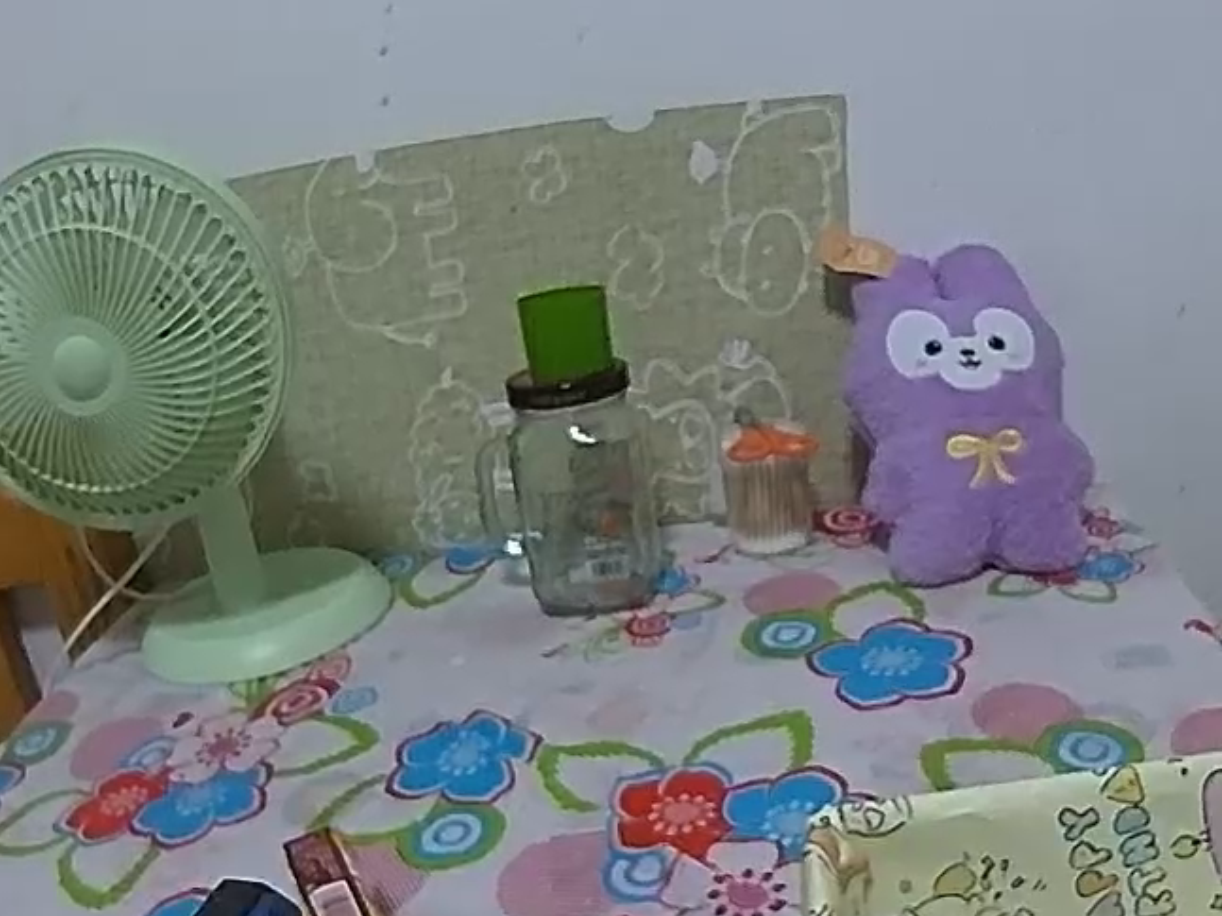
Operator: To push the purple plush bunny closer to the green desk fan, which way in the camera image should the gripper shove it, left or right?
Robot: left
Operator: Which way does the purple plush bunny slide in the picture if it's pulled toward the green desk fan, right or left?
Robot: left
